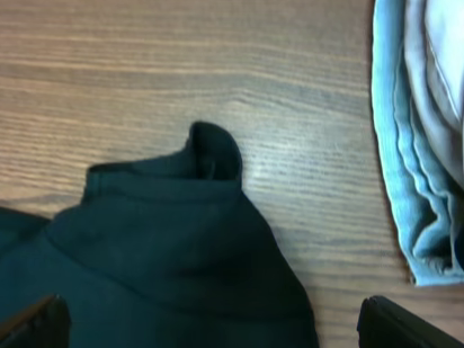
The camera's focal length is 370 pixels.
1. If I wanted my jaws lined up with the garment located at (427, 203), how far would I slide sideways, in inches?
Right 5.0 inches
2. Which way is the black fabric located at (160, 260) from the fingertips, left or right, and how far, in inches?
Left 1.4 inches
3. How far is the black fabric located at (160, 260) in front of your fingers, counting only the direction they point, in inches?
Around 4.8 inches
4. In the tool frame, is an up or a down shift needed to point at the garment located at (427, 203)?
Down
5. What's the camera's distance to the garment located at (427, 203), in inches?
Around 8.4 inches
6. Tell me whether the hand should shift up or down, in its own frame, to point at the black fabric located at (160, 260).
Down
